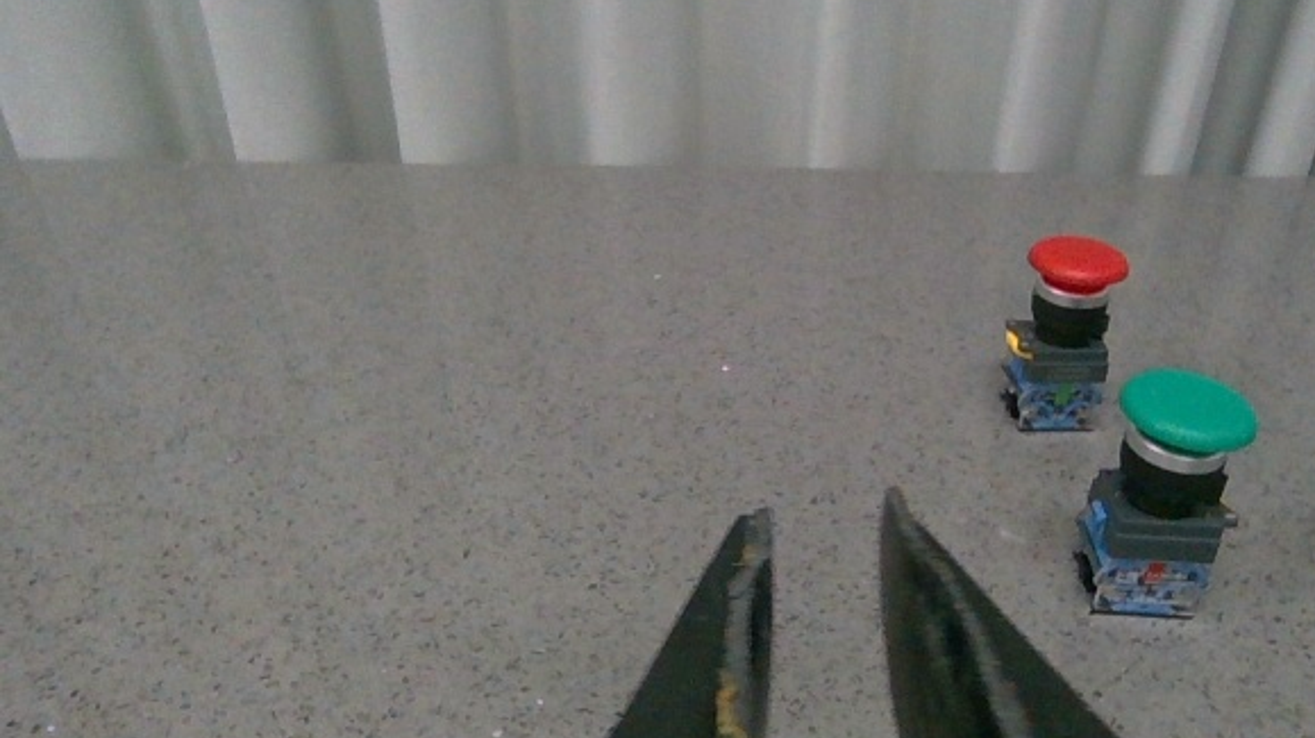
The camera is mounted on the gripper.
Which lies at the greater depth: the red button at 1077,264 or the green button at 1188,412? Return JSON.
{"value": "red button"}
How wide should I open the fingers to get around the red button at 1077,264, in inches? Return JSON.
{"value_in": 1.4}
Measure the straight-line distance from the red button at 1077,264 to the green button at 1188,412. Answer in inches. Return JSON.
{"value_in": 3.9}
